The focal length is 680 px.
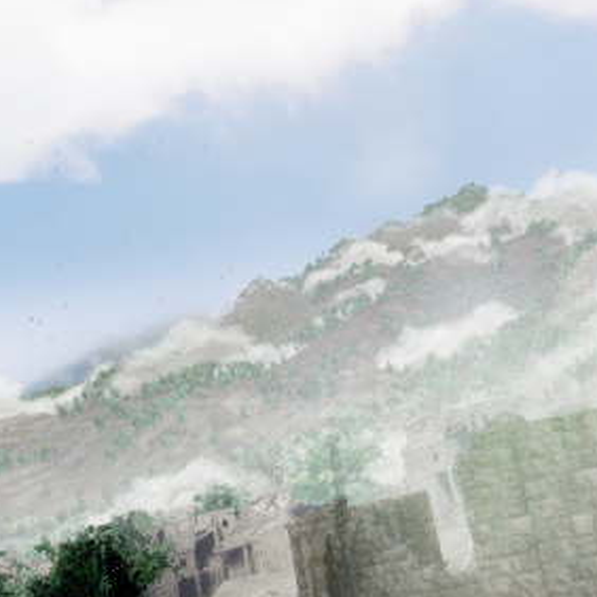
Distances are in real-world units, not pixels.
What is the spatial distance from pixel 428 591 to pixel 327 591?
3.68m

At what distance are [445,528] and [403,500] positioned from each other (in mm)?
18510

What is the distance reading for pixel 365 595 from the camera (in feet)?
86.5

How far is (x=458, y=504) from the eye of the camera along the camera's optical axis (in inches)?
2833

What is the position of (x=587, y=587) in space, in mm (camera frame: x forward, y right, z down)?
(13773, 6064, 5977)

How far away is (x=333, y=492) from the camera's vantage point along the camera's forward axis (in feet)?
254

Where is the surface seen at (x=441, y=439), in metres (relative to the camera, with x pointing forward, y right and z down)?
(73.47, 16.08, 15.20)

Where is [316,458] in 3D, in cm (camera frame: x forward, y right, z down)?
(7827, 292, 1757)

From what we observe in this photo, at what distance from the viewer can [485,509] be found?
1463cm

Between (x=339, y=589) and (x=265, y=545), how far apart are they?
57.3 metres

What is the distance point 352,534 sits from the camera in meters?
26.9

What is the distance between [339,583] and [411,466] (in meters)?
51.0

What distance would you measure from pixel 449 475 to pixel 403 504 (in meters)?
40.0

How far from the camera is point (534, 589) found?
14.0 m

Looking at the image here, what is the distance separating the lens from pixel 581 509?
13975mm

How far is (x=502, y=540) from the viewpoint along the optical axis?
567 inches

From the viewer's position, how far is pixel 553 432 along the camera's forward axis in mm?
14384
